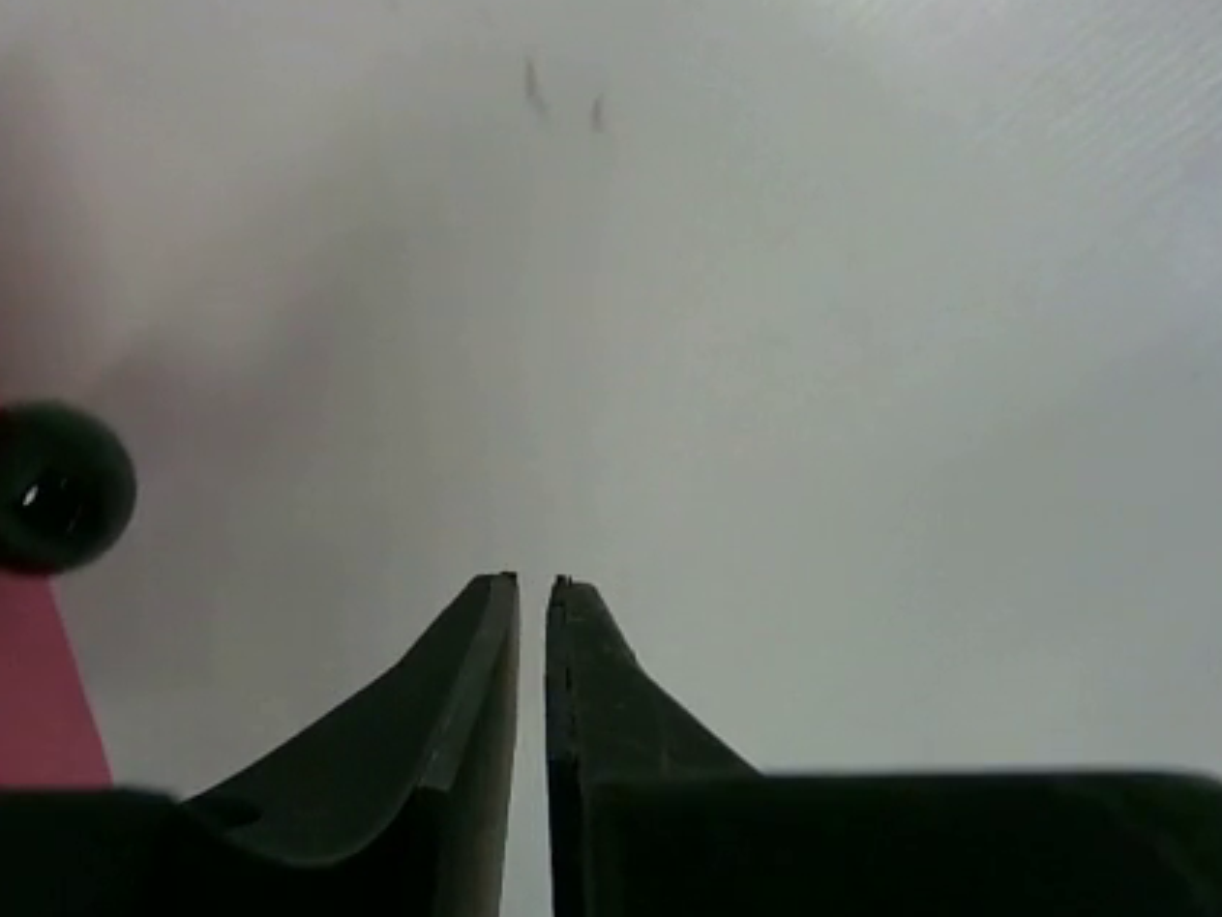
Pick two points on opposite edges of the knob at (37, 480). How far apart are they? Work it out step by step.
Real size ~ 2.9 cm
Endpoints: (37, 404), (37, 576)
Apparent size = 576 - 404 = 172 px
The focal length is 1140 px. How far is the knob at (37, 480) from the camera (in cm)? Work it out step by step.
Distance from the camera = focal length * real size / apparent size = 1140 * 2.9 / 172 = 19.2 cm
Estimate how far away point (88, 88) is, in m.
0.279
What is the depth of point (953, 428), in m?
0.288
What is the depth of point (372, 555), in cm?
31.8
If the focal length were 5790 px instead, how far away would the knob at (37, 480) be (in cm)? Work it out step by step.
Distance from the camera = focal length * real size / apparent size = 5790 * 2.9 / 172 = 97.6 cm
